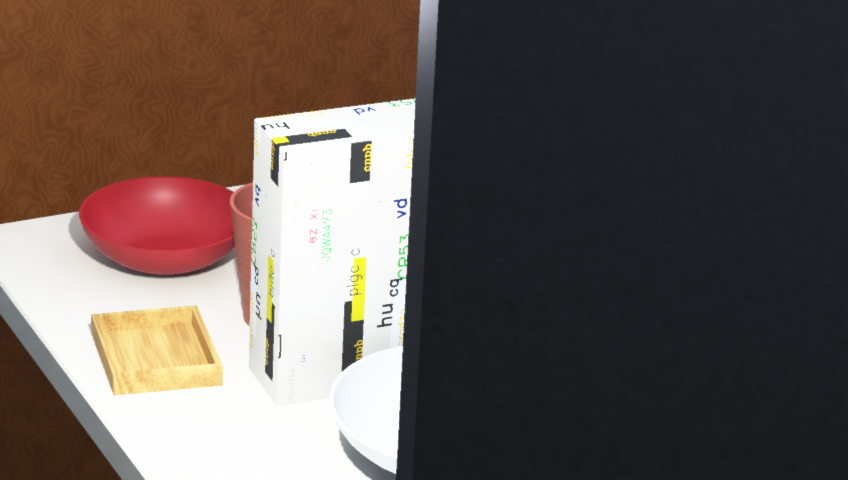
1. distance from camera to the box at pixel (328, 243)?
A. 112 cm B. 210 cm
B
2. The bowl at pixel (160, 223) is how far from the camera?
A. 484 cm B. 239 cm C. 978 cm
B
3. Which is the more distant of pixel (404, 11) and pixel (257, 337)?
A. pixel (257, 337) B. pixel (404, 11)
B
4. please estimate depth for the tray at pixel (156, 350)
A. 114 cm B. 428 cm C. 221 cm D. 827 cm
C
